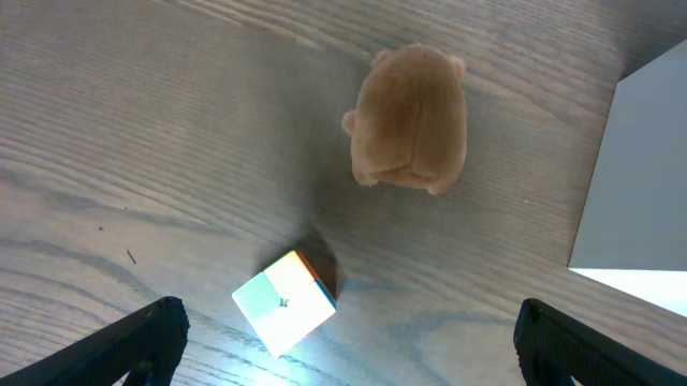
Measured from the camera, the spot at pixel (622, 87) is 0.31 meters away.
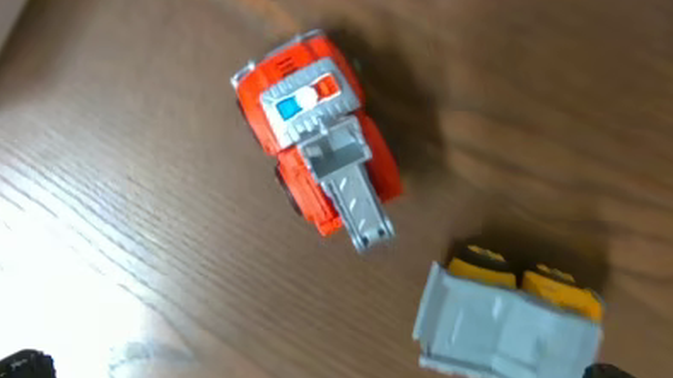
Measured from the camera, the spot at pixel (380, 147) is 0.27 meters away.
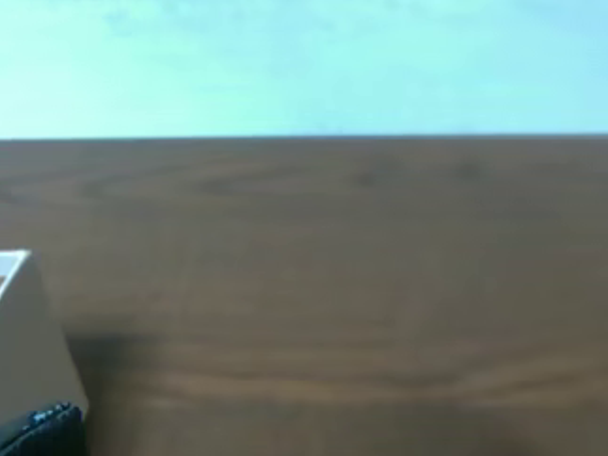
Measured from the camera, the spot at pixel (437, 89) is 0.58 meters away.
